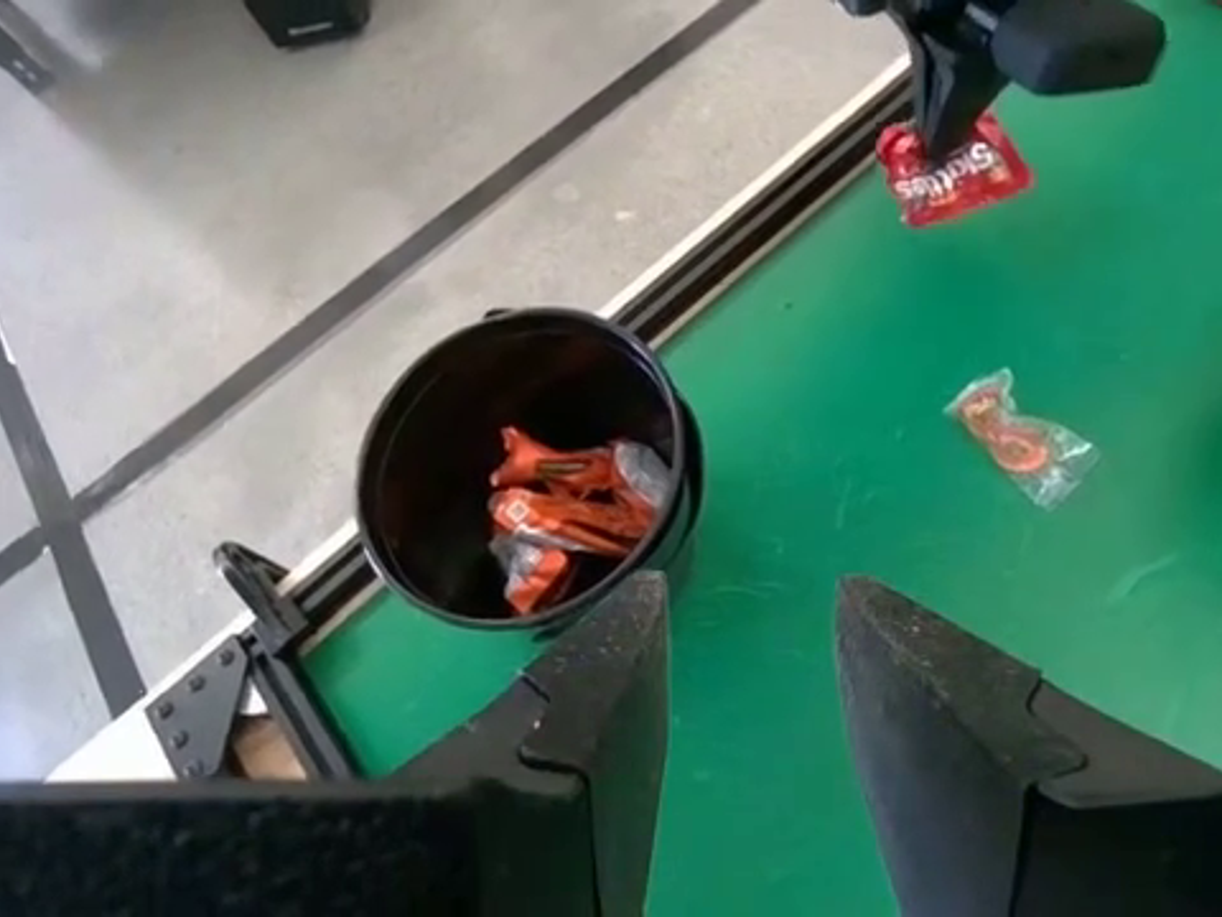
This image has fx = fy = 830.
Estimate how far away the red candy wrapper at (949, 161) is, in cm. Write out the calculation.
Real size ≈ 7.0 cm
Endpoints: (890, 185), (1008, 138)
Apparent size = √((1008 - 890)² + (185 - 138)²) = 127 px
Depth = focal length × real size / apparent size = 830 × 7.0 / 127 = 45.7 cm
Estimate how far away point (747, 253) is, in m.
0.507
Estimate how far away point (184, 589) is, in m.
1.480
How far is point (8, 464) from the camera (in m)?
1.703
